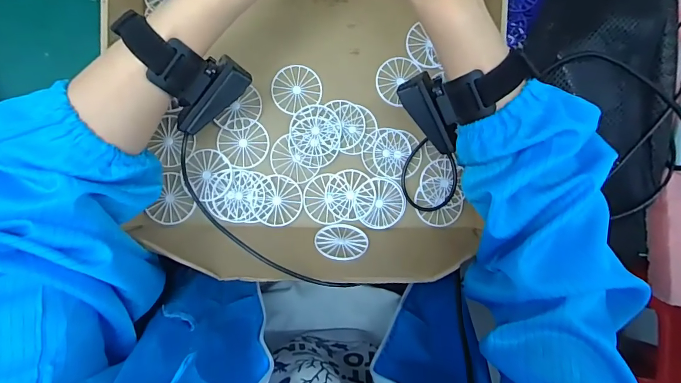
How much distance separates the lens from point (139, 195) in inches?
11.81

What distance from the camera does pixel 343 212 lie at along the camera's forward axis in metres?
0.398

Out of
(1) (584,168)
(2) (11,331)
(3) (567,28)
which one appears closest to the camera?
(2) (11,331)

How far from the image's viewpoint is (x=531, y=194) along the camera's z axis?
0.284 meters

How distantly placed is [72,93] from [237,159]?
0.506ft

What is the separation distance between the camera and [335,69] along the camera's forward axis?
412 millimetres

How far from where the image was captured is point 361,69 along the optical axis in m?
0.413

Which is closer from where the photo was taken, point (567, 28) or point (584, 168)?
point (584, 168)

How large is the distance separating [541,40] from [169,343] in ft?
1.419

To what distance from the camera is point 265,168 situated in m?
0.395

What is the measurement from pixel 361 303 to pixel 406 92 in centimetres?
27.6

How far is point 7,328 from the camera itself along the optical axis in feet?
0.736

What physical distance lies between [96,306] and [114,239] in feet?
0.148

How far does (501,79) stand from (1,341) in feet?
1.161

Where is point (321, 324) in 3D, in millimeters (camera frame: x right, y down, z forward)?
(-22, 157, 468)

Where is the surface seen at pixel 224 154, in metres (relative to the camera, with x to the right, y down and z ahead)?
(-0.114, -0.036, 0.390)

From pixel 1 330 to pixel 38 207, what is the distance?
2.81 inches

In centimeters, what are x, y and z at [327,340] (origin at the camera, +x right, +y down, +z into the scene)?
(-1.4, 16.1, 42.9)

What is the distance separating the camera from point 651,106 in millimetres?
376

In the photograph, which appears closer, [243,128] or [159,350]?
[159,350]

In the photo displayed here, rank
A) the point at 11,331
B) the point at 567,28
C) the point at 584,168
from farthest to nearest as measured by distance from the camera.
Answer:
the point at 567,28
the point at 584,168
the point at 11,331

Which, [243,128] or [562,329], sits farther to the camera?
[243,128]

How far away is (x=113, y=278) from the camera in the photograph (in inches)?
10.64
